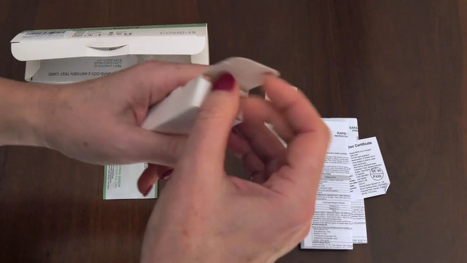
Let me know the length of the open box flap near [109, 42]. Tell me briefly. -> I'd guess 7.5 inches.
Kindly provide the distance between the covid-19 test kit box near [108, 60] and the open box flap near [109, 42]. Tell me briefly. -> Looks like 1.1 inches.
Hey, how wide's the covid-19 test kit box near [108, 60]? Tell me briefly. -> Around 7.7 inches, I'd say.
